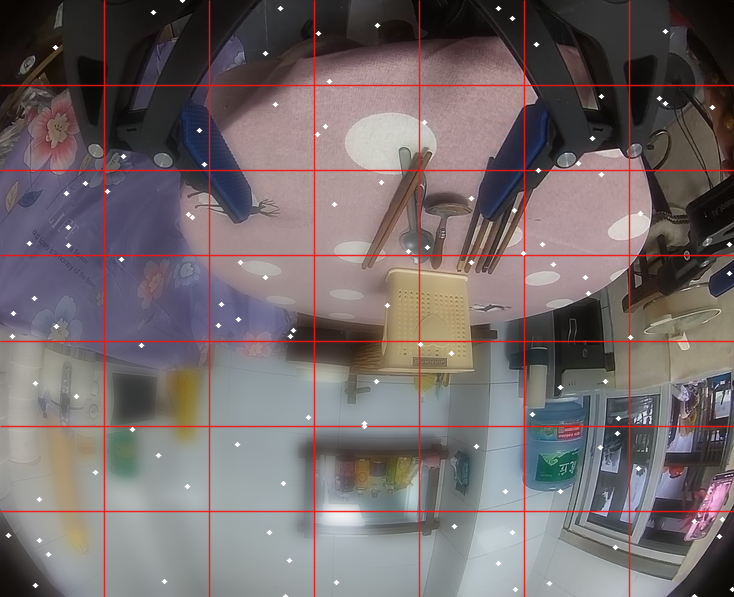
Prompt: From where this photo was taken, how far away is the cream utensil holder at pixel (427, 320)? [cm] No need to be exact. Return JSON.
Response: {"answer_cm": 42}

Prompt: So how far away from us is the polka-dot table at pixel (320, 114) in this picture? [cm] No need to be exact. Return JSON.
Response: {"answer_cm": 17}

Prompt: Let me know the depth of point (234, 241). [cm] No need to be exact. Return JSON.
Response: {"answer_cm": 36}

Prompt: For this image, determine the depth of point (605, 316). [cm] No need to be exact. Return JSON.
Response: {"answer_cm": 91}

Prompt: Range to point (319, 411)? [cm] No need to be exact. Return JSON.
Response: {"answer_cm": 134}

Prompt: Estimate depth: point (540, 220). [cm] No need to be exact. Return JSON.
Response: {"answer_cm": 27}

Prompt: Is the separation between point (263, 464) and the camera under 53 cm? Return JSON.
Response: {"answer": false}

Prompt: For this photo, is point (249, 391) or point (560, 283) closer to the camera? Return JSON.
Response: {"answer": "point (560, 283)"}

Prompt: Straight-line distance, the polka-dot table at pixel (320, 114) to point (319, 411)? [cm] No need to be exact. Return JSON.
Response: {"answer_cm": 137}

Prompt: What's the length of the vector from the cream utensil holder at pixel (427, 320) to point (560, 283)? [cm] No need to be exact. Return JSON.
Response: {"answer_cm": 28}

